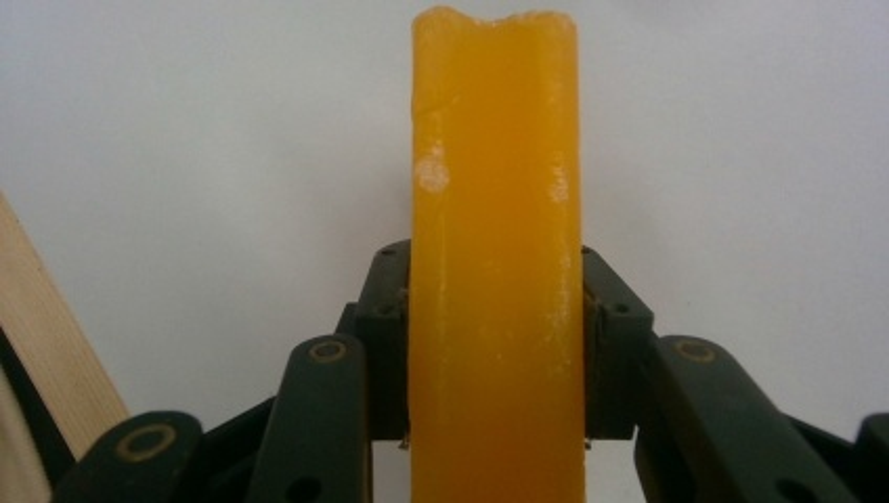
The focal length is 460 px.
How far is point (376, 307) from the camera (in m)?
0.08
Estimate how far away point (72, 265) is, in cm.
16.0
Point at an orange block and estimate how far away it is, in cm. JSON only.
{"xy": [495, 359], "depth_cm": 7.8}
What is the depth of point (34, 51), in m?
0.17
